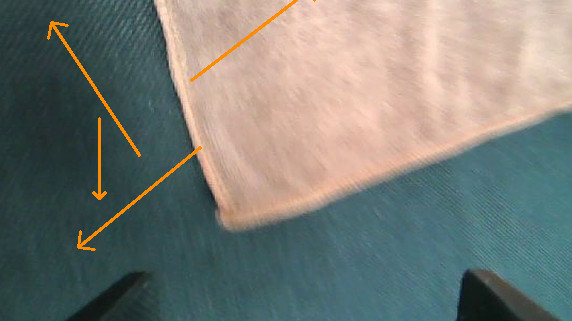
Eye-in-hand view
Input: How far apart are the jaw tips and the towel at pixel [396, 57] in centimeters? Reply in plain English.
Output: The towel at pixel [396, 57] is located 15.0 cm from the end effector's fingertips.
